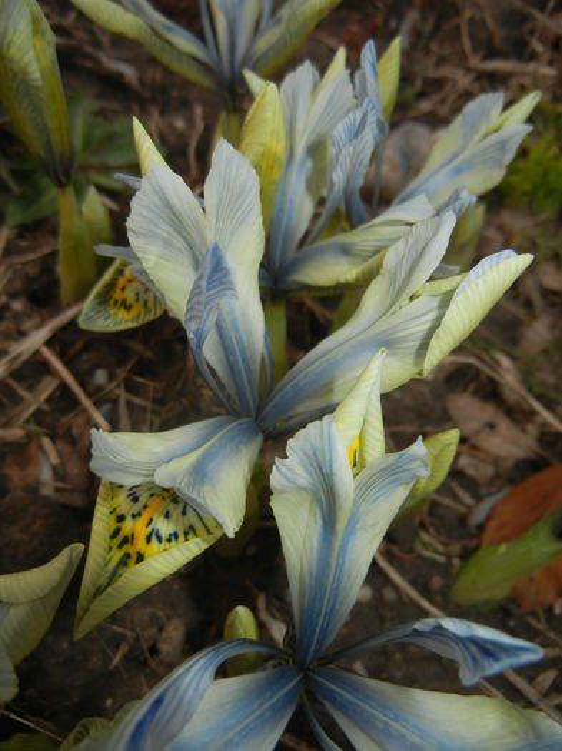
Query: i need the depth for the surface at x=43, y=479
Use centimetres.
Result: 24.6 centimetres.
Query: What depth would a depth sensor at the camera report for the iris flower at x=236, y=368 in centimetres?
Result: 20.9 centimetres.
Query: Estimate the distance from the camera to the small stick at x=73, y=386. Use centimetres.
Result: 25.6 centimetres.
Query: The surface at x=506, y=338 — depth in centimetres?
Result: 29.8 centimetres.
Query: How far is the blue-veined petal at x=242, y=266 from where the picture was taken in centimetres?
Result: 20.1 centimetres.
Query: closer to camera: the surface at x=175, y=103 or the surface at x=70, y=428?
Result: The surface at x=70, y=428.
